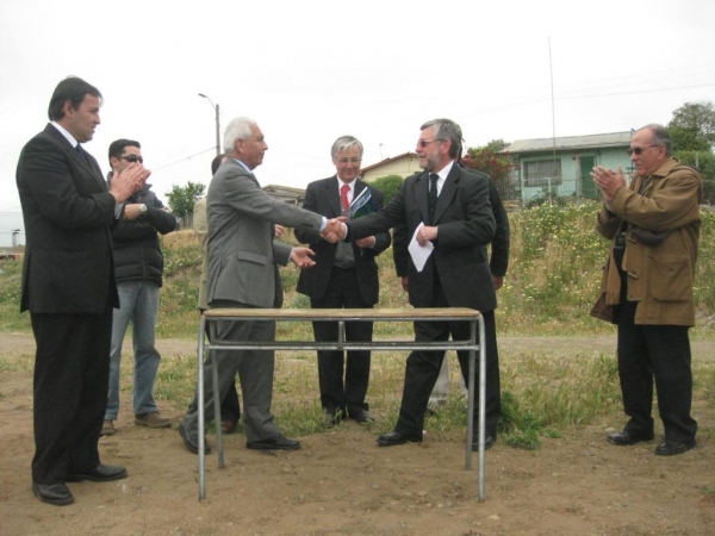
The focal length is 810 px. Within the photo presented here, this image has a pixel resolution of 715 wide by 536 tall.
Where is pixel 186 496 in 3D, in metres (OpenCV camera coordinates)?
(-0.89, 1.18, 4.20)

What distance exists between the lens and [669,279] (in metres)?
4.96

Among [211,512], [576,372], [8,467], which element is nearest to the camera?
[211,512]

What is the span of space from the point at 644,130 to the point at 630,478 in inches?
86.9

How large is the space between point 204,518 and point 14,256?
46.1m

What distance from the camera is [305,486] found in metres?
4.37

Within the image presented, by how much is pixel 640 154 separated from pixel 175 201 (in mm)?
44881

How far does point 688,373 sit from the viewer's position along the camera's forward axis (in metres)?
5.07

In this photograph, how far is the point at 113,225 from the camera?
15.5 feet

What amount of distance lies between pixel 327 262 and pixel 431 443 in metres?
1.53

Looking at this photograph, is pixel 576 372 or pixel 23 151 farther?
pixel 576 372

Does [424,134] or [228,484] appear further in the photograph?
[424,134]

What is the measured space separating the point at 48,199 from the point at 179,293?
656 inches

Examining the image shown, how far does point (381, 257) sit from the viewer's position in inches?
782

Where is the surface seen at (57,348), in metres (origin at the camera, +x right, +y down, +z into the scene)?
(-1.56, 0.42, 4.23)

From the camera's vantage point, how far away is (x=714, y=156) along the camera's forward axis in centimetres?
3331

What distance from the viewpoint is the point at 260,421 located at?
518 centimetres

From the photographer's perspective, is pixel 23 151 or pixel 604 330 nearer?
pixel 23 151

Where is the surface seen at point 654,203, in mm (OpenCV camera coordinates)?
(1798, -393, 4910)

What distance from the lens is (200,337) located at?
160 inches

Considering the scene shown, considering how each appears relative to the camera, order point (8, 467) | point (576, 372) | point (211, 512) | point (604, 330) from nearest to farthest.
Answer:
point (211, 512) < point (8, 467) < point (576, 372) < point (604, 330)

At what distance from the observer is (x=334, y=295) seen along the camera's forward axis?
600cm

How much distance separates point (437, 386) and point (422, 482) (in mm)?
1938
